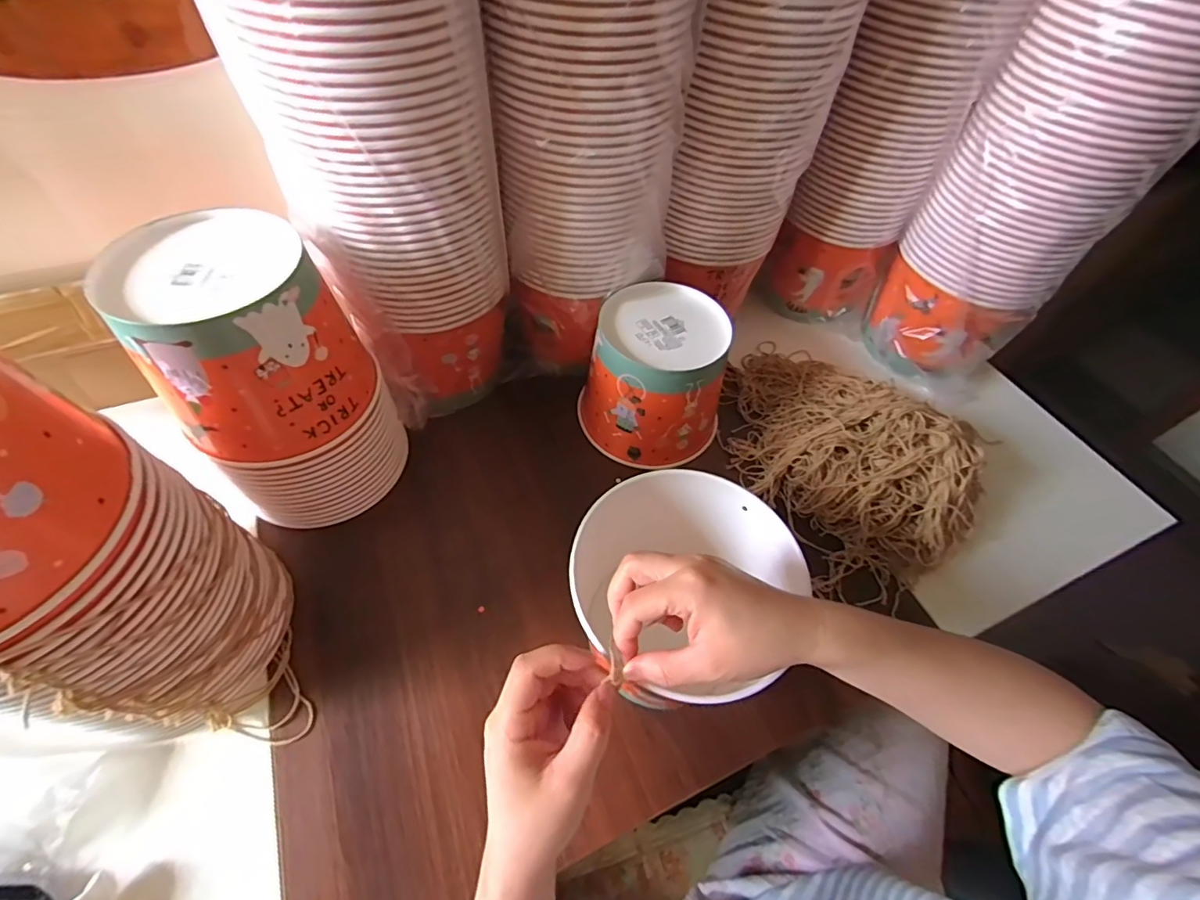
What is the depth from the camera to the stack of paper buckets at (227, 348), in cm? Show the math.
Edge pixels: (152, 222), (362, 513)
Physical size parallel to the image plane: about 31.1 cm
Size in the image = sqrt((362 - 152)^2 + (513 - 222)^2) = 359 px
Focal length: about 510 px
Depth = focal length * physical size / size in the image = 510 * 31.1 / 359 = 44.2 cm
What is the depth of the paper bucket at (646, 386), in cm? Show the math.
Edge pixels: (655, 280), (655, 469)
Physical size parallel to the image plane: about 20.2 cm
Size in the image = 469 - 280 = 189 px
Depth = focal length * physical size / size in the image = 510 * 20.2 / 189 = 54.5 cm
